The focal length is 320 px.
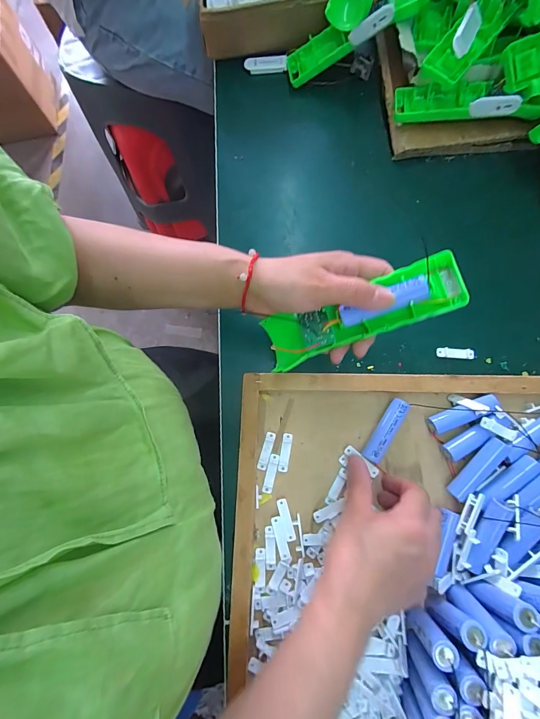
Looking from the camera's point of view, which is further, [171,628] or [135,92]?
[135,92]

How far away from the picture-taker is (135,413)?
21.8 cm

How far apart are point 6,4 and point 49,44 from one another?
0.516 metres

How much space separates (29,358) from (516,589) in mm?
378

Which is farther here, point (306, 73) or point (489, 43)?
point (306, 73)

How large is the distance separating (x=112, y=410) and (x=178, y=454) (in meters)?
0.061

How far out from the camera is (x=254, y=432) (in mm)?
325

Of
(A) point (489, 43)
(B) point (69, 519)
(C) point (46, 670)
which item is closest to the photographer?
(C) point (46, 670)

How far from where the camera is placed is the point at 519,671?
0.220 m

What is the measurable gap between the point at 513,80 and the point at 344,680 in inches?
22.80

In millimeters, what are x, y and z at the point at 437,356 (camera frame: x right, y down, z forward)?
(180, -4, 348)

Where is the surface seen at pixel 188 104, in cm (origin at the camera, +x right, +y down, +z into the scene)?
(-17.2, -54.1, 68.7)

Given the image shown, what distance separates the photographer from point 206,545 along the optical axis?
0.228 meters

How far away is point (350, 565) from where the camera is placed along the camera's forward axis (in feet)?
0.783

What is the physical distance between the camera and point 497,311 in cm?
35.8

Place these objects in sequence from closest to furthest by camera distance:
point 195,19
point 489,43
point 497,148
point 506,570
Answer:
point 506,570
point 489,43
point 497,148
point 195,19

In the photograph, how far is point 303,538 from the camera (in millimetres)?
304

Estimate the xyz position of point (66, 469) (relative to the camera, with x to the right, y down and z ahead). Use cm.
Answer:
(-10.7, 5.8, 16.9)

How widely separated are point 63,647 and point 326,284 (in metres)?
0.248

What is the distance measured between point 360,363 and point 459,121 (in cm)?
31.2

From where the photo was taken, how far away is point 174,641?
0.189 meters

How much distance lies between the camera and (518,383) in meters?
0.319

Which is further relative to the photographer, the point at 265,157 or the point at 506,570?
the point at 265,157
